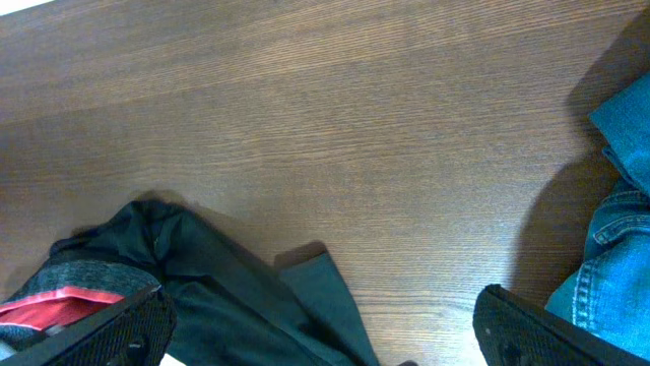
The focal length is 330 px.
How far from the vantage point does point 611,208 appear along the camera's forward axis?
0.895 feet

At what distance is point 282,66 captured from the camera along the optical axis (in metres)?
0.37

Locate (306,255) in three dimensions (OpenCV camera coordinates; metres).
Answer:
(-0.018, 0.084, 0.374)

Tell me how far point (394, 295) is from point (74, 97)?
1.593 feet

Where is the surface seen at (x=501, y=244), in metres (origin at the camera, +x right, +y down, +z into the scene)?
(0.176, 0.062, 0.323)

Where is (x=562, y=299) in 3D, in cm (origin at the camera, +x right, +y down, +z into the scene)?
(19.9, 9.8, 27.1)

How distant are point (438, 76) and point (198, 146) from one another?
0.28m

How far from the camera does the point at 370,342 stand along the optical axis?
1.179 ft

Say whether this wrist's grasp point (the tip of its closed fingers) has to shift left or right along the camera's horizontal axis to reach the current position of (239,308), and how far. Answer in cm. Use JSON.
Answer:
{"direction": "left", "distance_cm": 9.4}

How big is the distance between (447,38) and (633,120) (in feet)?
0.55

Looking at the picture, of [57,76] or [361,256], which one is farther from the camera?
[57,76]

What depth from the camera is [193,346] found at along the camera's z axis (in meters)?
0.38

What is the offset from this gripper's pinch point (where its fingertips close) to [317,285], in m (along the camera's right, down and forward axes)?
(-0.005, 0.080, 0.272)

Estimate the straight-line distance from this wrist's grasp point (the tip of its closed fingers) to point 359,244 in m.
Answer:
0.27

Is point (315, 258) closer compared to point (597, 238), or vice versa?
point (597, 238)

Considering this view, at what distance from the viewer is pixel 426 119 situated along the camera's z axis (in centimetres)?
33.4

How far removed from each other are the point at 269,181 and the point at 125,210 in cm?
19.2

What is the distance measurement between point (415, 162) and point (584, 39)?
7.25 inches

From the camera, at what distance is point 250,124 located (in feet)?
1.25

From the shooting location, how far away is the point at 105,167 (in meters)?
0.44

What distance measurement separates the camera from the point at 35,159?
18.39 inches

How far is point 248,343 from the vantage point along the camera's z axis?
373 mm

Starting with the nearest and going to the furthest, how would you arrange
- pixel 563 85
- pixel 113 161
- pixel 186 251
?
pixel 563 85 < pixel 186 251 < pixel 113 161

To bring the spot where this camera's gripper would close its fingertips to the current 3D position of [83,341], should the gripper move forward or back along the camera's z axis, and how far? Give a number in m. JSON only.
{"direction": "back", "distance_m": 0.032}

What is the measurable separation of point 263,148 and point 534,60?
28.7 cm

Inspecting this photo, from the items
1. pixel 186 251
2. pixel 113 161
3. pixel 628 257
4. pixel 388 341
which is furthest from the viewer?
pixel 113 161

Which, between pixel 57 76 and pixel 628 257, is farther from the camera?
pixel 57 76
